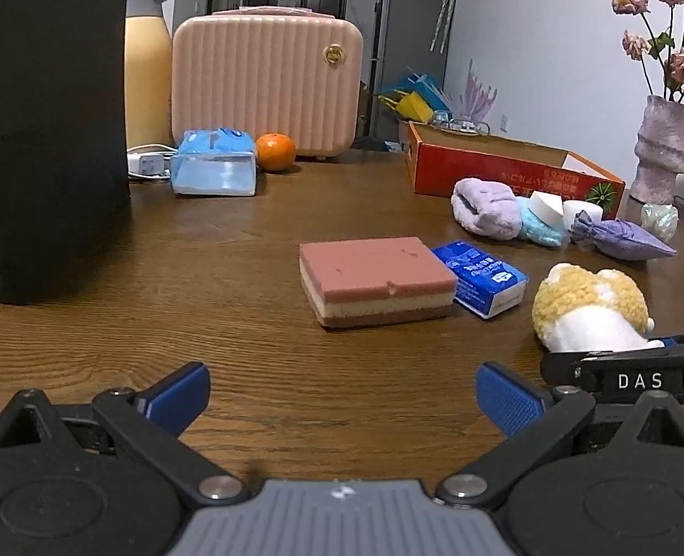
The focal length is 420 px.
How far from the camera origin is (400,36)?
2.758 metres

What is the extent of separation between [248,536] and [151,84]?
2.315ft

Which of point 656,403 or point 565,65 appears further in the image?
point 565,65

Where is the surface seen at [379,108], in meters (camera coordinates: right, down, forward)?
(0.285, -1.284, 2.999)

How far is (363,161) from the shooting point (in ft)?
2.229

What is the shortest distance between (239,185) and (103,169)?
164 millimetres

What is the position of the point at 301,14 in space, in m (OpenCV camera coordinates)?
(-0.068, -0.431, 0.587)

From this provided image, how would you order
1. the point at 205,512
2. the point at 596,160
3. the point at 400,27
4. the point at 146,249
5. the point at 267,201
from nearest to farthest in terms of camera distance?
the point at 205,512 → the point at 146,249 → the point at 267,201 → the point at 596,160 → the point at 400,27

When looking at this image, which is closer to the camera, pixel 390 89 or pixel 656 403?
pixel 656 403

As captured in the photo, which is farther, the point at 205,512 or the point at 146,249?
the point at 146,249

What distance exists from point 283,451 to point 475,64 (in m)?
2.698

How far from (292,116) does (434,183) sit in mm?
248

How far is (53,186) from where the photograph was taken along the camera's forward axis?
29.0 centimetres

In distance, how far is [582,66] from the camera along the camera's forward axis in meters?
1.238

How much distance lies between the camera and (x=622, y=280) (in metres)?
0.254

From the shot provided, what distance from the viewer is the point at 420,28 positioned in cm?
273.2

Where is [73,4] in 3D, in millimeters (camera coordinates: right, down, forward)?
(-238, -238, 252)

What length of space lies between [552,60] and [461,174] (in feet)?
4.594

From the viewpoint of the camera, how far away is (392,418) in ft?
0.696

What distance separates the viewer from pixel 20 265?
0.848 feet

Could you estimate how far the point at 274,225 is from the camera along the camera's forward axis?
422 millimetres

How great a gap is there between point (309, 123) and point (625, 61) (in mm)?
1138

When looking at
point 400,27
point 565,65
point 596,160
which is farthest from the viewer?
point 400,27
